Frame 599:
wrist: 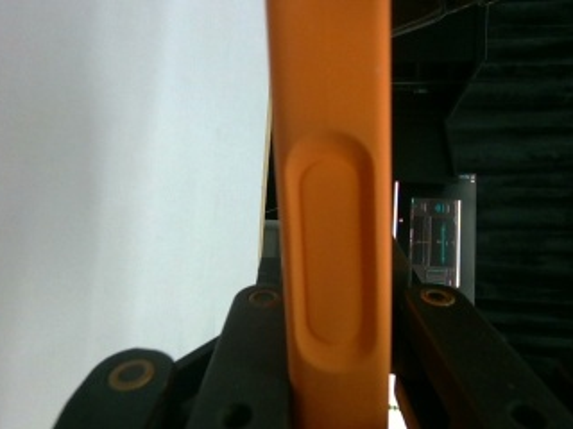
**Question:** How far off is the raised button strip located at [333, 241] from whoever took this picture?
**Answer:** 5 cm from the camera.

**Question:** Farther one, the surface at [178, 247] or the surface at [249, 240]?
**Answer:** The surface at [249, 240] sits farther back.

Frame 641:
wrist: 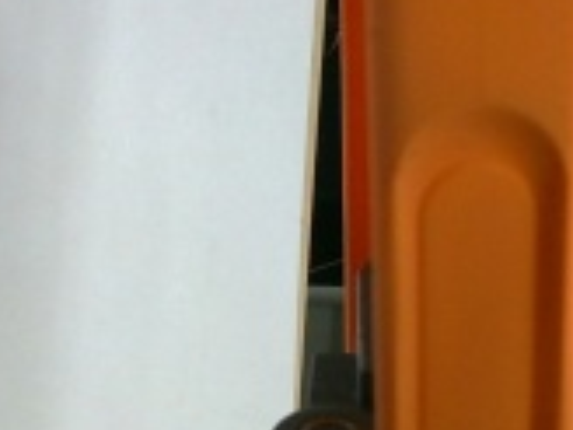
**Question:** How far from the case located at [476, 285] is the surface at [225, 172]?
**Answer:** approx 30 cm

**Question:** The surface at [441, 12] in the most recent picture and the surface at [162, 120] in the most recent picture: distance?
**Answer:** I'd say 25 cm.

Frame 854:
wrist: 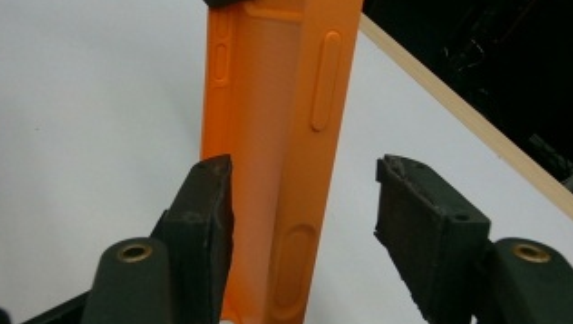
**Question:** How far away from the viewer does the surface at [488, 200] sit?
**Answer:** Somewhere near 35 cm.

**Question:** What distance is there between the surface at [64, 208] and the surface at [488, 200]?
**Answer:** They're about 33 cm apart.

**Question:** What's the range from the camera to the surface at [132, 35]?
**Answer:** 34 cm from the camera.

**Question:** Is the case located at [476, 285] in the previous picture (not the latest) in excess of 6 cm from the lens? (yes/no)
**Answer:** no

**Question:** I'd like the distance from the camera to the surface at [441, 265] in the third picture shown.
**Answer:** About 8 cm.

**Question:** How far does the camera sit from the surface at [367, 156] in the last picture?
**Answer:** 33 cm from the camera.

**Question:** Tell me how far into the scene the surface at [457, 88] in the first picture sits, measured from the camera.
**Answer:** Roughly 173 cm.

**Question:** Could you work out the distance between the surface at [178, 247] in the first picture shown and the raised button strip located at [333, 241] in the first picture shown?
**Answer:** It comes to 24 cm.

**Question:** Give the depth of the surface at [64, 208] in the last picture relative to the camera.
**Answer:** Looks like 21 cm.

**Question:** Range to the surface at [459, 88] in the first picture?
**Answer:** Depth: 171 cm.

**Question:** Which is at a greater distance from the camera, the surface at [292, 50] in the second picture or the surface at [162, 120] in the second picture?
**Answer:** The surface at [292, 50] in the second picture is more distant.

